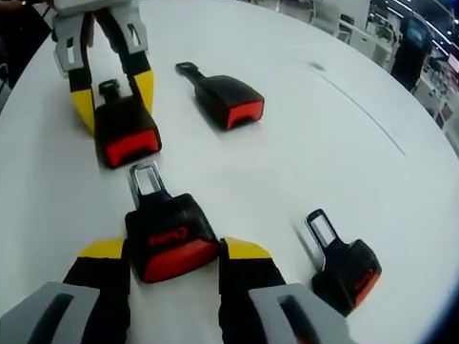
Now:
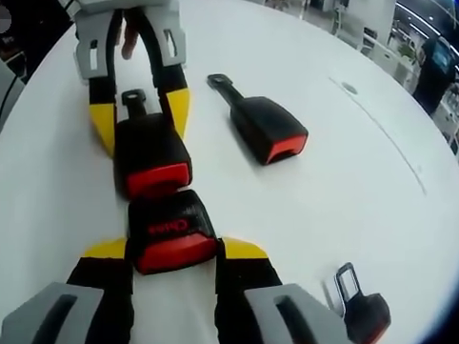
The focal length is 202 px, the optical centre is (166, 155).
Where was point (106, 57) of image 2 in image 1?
[81, 51]
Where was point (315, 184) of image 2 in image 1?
[278, 144]
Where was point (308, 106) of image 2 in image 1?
[271, 82]
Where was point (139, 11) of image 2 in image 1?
[106, 11]
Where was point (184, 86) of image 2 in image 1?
[148, 68]
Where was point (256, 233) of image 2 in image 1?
[222, 185]
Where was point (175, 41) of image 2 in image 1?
[138, 32]
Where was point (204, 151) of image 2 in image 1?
[172, 123]
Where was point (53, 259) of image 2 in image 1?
[44, 225]
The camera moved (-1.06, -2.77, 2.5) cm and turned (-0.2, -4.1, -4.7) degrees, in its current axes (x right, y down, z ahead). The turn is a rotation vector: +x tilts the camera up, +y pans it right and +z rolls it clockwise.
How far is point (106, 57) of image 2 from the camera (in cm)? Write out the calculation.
Match in image 1: (81, 51)
Lens distortion: too large to triangulate
Estimated depth ≈ 14.9 cm
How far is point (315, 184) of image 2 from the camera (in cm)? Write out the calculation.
Match in image 1: (278, 144)
Lens distortion: too large to triangulate
Estimated depth ≈ 14.1 cm
